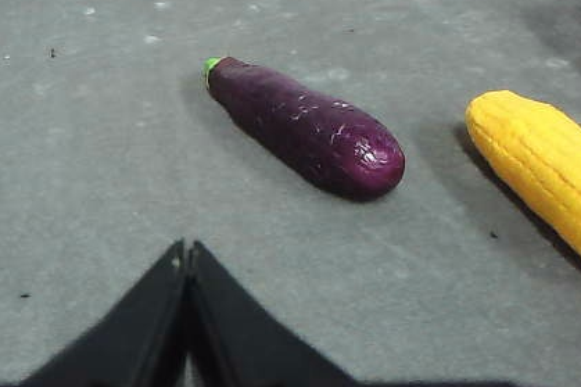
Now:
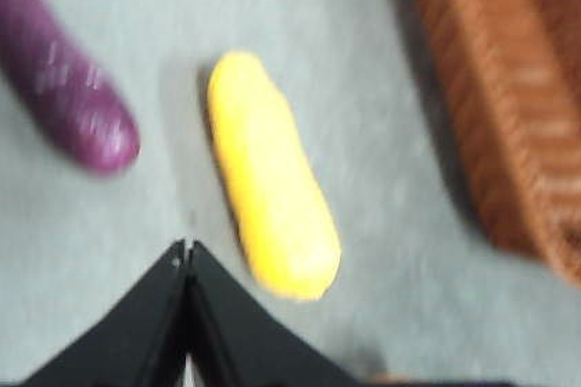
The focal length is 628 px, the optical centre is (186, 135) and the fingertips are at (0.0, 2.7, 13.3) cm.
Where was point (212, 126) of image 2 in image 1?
[485, 158]
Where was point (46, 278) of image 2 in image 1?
[341, 284]
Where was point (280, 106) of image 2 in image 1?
[549, 110]
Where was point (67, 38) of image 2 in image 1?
[312, 92]
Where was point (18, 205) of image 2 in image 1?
[301, 233]
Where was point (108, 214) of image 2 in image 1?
[394, 234]
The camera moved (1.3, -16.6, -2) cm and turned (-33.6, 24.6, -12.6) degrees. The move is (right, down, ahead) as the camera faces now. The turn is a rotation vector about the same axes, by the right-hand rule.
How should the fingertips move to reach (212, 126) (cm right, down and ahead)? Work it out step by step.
Same point in image 1: (485, 158)
Lens distortion: small
Without the rotation = (485, 158) rotated by (33.6, -24.6, 12.6) degrees = (240, -191)
Shift in y = -191 - 126 = -317 px
Pixels from centre = -191 - 135 = -326 px
Depth = (focal length * move down - pixels from centre * move ahead) / shift = (628 * (-16.6) - (-326) * (-2)) / (-317) = (-10424.8 - 652) / (-317) = -11076.8 / (-317) = 34.9 cm
Right of the camera = (x - centre x) * depth / focal length = (212 - 186) * 34.9 / 628 = 1.4 cm
Down from the camera = (y - centre y) * depth / focal length = (126 - 135) * 34.9 / 628 = -0.5 cm
From the fingertips = (right, down, depth) - fingertips = (1.4, -0.5, 34.9) - (0.0, 2.7, 13.3) = (1.4, -3.2, 21.6) cm
Is that point where the fingertips would close? no
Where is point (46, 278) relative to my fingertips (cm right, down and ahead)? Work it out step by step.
Same point in image 1: (341, 284)
Lens distortion: small
Without the rotation = (341, 284) rotated by (33.6, -24.6, 12.6) degrees = (67, -100)
Shift in y = -100 - 278 = -378 px
Pixels from centre = -100 - 135 = -235 px
Depth = (focal length * move down - pixels from centre * move ahead) / shift = (628 * (-16.6) - (-235) * (-2)) / (-378) = (-10424.8 - 470) / (-378) = -10894.8 / (-378) = 28.8 cm
Right of the camera = (x - centre x) * depth / focal length = (46 - 186) * 28.8 / 628 = -6.4 cm
Down from the camera = (y - centre y) * depth / focal length = (278 - 135) * 28.8 / 628 = 6.6 cm
From the fingertips = (right, down, depth) - fingertips = (-6.4, 6.6, 28.8) - (0.0, 2.7, 13.3) = (-6.4, 3.9, 15.5) cm
Is that point where the fingertips would close? no
